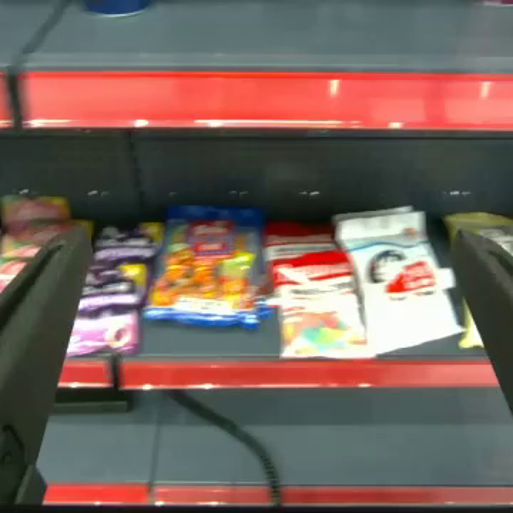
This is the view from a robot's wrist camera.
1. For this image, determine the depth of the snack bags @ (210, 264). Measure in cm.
About 70 centimeters.
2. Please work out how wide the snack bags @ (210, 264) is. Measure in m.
About 0.16 meters.
